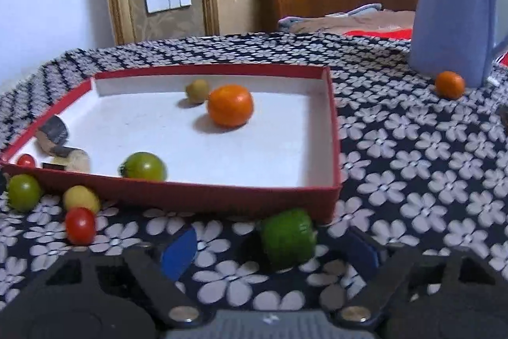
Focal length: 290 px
Could you estimate how far the red cherry tomato is from the camera?
Answer: From the lens, the red cherry tomato is about 22.1 cm away.
Could you estimate how far the green lime-like fruit seen at x=288, y=238 is from the camera?
Answer: From the lens, the green lime-like fruit seen at x=288, y=238 is about 13.7 cm away.
Could you estimate how far the blue jug is from the camera?
Answer: From the lens, the blue jug is about 34.2 cm away.
Could you estimate how far the small olive fruit seen at x=196, y=91 is from the camera?
Answer: From the lens, the small olive fruit seen at x=196, y=91 is about 30.6 cm away.
Could you estimate how far the red tray is from the camera?
Answer: From the lens, the red tray is about 17.2 cm away.
Could you estimate how far the dark stem is from the camera?
Answer: From the lens, the dark stem is about 19.3 cm away.
What's the green lime-like fruit seen at x=288, y=238's width?
Answer: A gripper closing on the green lime-like fruit seen at x=288, y=238 needs an opening of about 2.7 cm.
depth from camera for the yellowish fruit seen at x=81, y=199
Answer: The yellowish fruit seen at x=81, y=199 appears at a camera distance of 18.0 cm.
